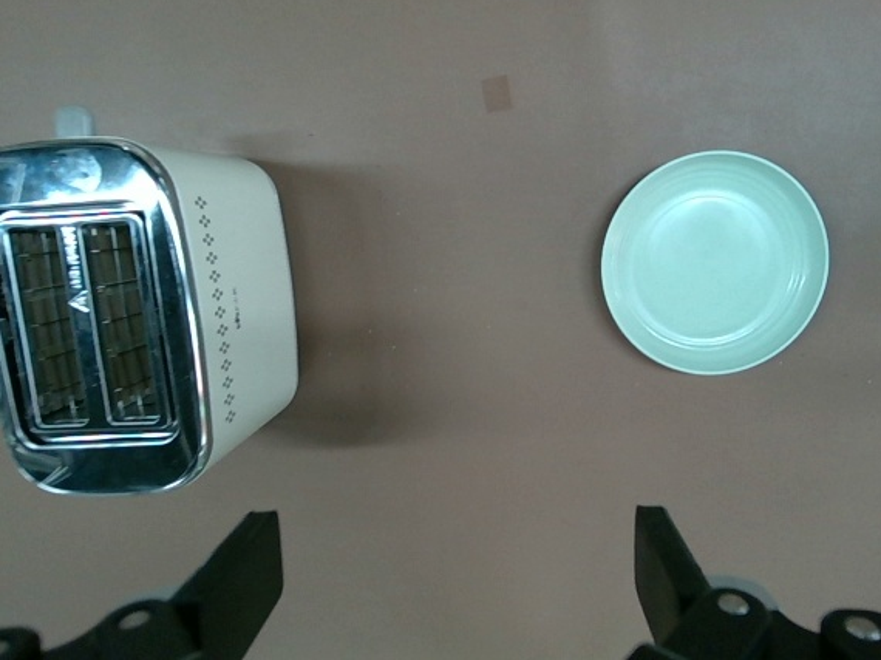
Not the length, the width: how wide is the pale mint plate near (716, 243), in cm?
Around 20.0 cm across.
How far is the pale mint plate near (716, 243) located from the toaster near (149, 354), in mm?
Approximately 466 mm.
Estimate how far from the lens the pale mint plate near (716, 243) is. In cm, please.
The camera is 54.3 cm from the pale mint plate near (716, 243).
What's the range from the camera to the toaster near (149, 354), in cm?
I'd say 40.6 cm.
